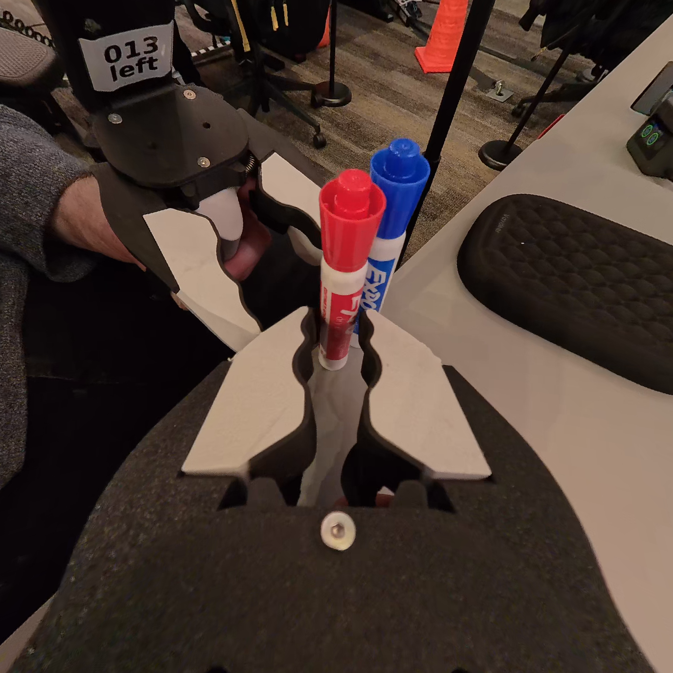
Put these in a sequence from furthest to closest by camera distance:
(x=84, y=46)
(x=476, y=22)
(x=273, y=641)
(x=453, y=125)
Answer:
(x=453, y=125) → (x=476, y=22) → (x=84, y=46) → (x=273, y=641)

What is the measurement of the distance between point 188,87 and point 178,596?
0.686ft

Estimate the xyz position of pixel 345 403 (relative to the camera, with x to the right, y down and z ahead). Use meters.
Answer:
(0.006, 0.040, 0.169)

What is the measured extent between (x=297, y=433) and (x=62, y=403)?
22.8cm

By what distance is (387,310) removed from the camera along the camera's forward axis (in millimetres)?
200

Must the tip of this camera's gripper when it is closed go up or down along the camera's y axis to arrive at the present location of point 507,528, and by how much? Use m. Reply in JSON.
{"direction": "down", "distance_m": 0.047}

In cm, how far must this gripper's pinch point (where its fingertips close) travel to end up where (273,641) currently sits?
11.7

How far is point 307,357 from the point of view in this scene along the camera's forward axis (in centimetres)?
10.3

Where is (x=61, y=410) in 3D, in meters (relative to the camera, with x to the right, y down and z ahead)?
(-0.194, 0.052, 0.199)

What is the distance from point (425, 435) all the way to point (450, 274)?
0.176 metres

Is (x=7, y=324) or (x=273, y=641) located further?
(x=7, y=324)

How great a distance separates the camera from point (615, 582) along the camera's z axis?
136 mm

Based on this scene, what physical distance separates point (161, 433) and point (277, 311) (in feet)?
0.518

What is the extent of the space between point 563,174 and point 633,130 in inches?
11.27

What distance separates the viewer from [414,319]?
198 millimetres

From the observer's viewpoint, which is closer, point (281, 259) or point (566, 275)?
point (566, 275)

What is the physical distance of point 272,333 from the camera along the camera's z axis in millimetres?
106

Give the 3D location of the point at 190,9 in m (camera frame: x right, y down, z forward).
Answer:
(-0.518, -1.161, 1.002)

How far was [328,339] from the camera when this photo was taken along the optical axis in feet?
0.461

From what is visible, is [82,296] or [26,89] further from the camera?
[26,89]

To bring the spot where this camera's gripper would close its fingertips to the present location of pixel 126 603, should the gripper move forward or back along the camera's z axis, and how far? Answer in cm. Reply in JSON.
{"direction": "back", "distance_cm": 10.2}

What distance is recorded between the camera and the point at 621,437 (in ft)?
0.549

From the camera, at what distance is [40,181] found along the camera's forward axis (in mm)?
181

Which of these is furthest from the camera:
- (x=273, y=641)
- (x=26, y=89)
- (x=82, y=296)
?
(x=26, y=89)

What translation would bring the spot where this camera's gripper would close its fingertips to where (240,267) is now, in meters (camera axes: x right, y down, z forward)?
(-0.065, -0.035, 0.046)

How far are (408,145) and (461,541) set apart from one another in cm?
9.6

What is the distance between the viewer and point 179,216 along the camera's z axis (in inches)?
5.40
